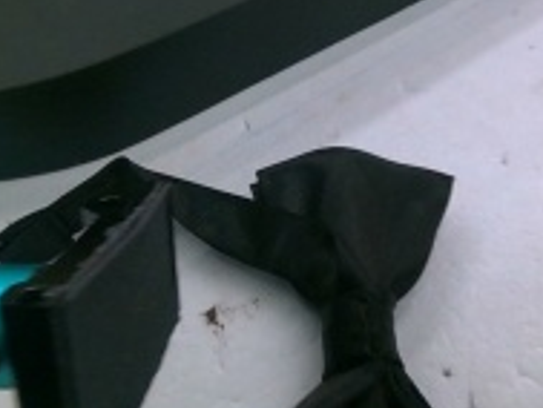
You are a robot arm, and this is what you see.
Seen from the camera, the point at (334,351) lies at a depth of 11.9 cm.
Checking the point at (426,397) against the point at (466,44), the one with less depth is the point at (426,397).
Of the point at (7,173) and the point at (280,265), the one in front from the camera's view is the point at (280,265).
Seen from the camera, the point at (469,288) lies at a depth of 14.1 cm.
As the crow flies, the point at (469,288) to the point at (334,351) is 4.1 cm.
